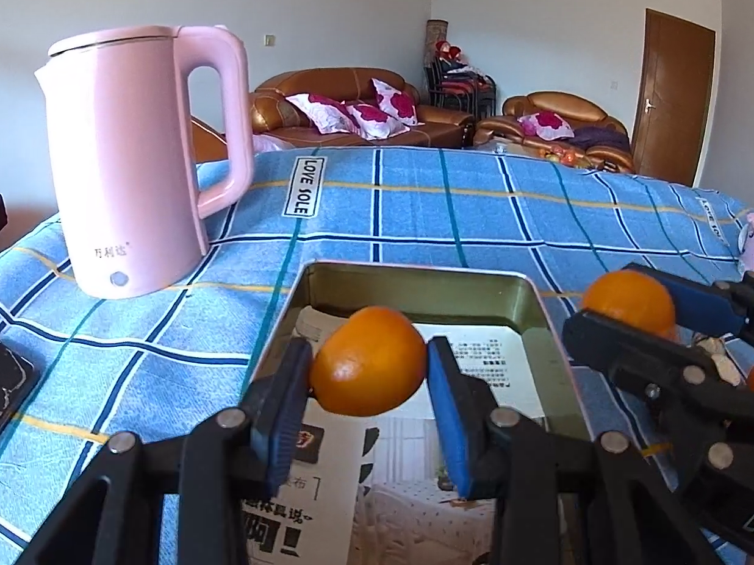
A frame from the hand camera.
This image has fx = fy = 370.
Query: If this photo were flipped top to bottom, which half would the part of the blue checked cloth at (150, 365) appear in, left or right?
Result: left
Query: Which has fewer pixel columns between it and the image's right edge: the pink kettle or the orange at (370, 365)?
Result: the orange
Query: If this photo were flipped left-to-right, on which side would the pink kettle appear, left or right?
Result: right
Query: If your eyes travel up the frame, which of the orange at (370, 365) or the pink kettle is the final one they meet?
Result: the pink kettle
